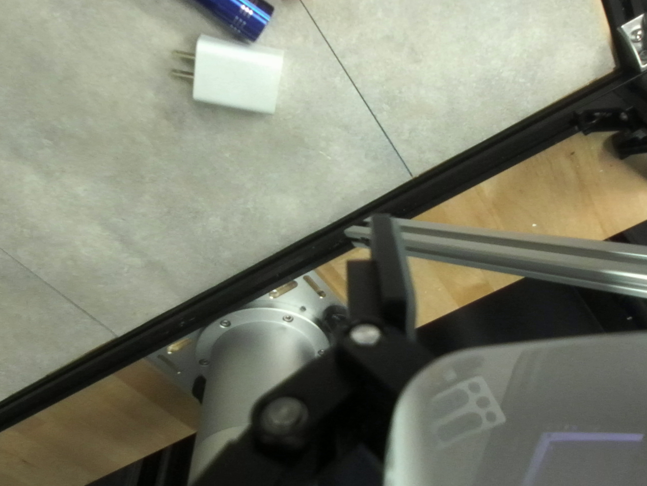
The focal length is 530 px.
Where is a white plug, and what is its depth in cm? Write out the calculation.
Pixel: (234, 75)
Endpoints: (220, 104), (231, 42)
Span in pixels = sqrt((231 - 220)^2 + (104 - 42)^2) = 63 px
Actual span ≈ 3.8 cm
Depth = focal length * actual span / span in pixels = 530 * 3.8 / 63 = 32.0 cm
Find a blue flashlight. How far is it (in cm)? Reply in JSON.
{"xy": [244, 11], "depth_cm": 30.9}
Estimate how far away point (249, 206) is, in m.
0.409
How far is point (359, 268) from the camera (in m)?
0.133
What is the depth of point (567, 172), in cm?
41.5
